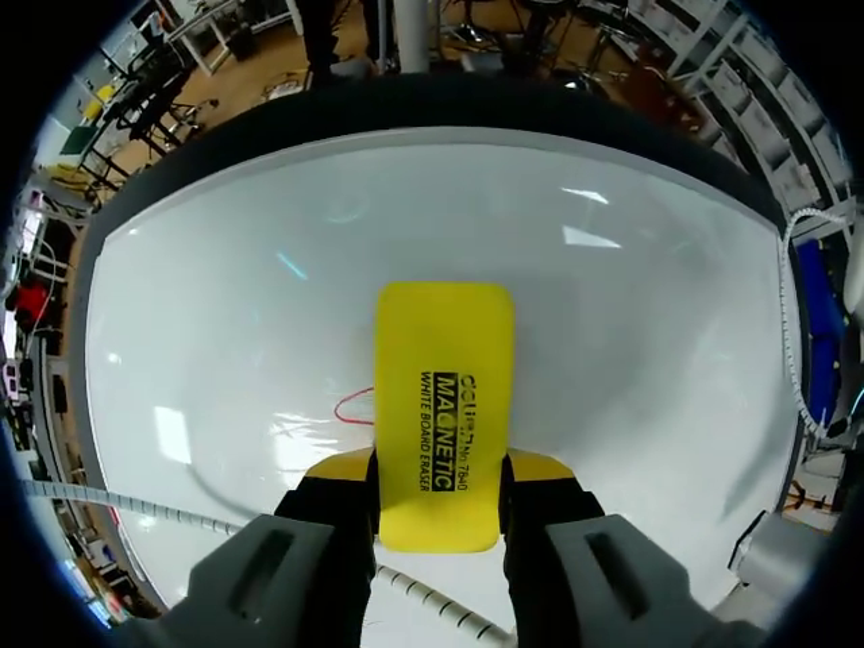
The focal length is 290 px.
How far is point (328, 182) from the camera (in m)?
0.134
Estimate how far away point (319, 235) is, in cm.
13.1
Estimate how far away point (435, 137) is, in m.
0.138
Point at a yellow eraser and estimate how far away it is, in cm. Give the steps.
Pixel: (442, 334)
Endpoints: (375, 417), (508, 417)
Apparent span = 508 - 375 = 133 px
Physical span ≈ 4.4 cm
Depth = focal length · physical span / apparent span = 290 · 4.4 / 133 = 9.6 cm
